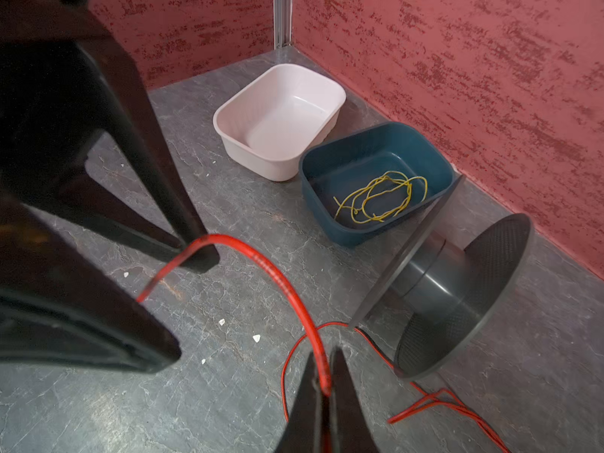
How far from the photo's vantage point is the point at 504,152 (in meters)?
0.433

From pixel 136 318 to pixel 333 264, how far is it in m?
0.325

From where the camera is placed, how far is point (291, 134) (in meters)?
0.510

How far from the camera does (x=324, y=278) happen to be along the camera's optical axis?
37.1 cm

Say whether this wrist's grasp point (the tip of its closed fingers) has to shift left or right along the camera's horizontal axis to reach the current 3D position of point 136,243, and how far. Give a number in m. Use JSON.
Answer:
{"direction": "left", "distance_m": 0.073}

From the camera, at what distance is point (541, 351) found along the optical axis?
1.101 feet

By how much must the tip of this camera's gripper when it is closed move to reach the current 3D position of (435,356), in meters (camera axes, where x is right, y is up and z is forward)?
(0.103, -0.052, 0.107)

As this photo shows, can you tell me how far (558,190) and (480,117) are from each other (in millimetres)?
173

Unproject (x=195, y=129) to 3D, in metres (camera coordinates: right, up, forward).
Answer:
(-0.200, 0.174, 0.499)

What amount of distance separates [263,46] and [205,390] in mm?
767

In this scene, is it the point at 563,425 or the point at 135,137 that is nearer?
the point at 135,137

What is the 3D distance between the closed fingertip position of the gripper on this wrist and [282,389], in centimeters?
24.4

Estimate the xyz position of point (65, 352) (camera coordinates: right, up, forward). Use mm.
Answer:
(-64, -32, 75)

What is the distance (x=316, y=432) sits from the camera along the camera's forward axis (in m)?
0.062

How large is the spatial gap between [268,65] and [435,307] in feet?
2.045

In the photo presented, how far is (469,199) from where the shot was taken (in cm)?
46.1

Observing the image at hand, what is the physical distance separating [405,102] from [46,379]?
0.689 metres

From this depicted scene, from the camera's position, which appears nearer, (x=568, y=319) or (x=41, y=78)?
(x=41, y=78)

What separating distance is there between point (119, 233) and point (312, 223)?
320mm

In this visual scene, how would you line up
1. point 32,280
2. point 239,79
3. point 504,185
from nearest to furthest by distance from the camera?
point 32,280
point 504,185
point 239,79

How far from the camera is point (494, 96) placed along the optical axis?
1.318ft

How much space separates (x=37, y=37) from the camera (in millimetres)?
66

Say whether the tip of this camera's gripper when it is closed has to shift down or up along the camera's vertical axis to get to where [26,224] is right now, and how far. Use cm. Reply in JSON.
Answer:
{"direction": "up", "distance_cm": 4.9}

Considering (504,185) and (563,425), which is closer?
(563,425)

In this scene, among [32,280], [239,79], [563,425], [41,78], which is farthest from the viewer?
[239,79]

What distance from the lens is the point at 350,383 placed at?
7.6 centimetres

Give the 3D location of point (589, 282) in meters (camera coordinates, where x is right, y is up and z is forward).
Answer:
(0.479, -0.087, 0.390)
